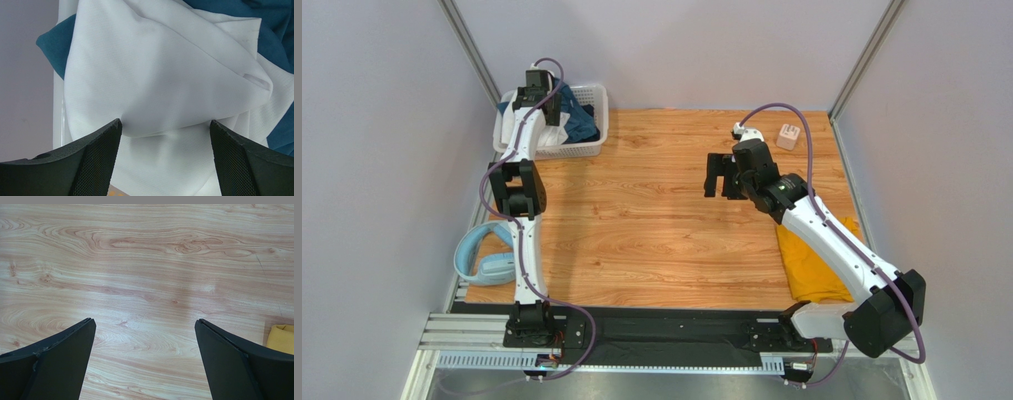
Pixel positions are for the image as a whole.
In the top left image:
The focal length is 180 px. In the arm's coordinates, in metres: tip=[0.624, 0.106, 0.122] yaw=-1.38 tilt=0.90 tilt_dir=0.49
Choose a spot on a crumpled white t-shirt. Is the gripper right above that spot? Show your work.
Crumpled white t-shirt: at (161, 77)
Going straight down, the gripper lands at: (165, 122)
Gap right in the image ≈ 0.002 m
Gap up in the image ≈ 0.036 m
Image right, in the arm's axes = (cos(yaw), sin(yaw)) = (cos(-1.38), sin(-1.38)) = (0.190, -0.982)
Image up, in the arm's axes = (-sin(yaw), cos(yaw)) = (0.982, 0.190)
Move = gap right × image right + gap up × image up = 0.002 × (0.190, -0.982) + 0.036 × (0.982, 0.190) = (0.036, 0.005) m
New position = tip + move = (0.624, 0.106) + (0.036, 0.005) = (0.660, 0.111) m
Length of the move = √(0.036² + 0.005²) = 0.036 m
Lined up (within 0.02 m)? 0.036 ≥ 0.02, so no
